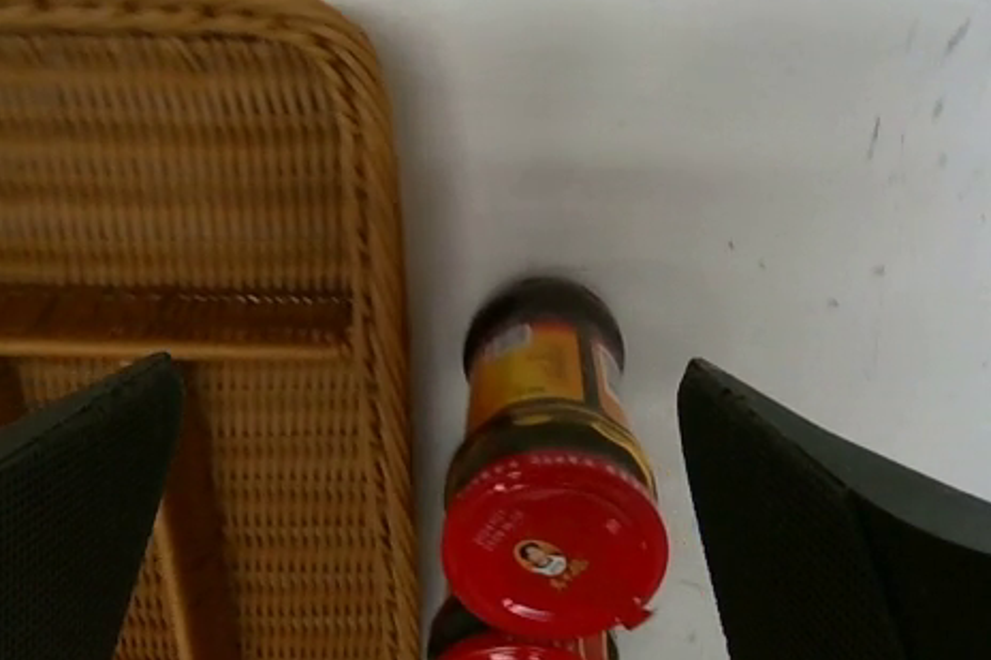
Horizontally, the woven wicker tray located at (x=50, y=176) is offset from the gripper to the left.
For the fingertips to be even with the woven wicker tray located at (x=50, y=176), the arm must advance 6.5 inches.
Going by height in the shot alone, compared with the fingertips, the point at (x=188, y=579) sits lower.
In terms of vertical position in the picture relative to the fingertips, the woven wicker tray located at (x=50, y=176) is further up.
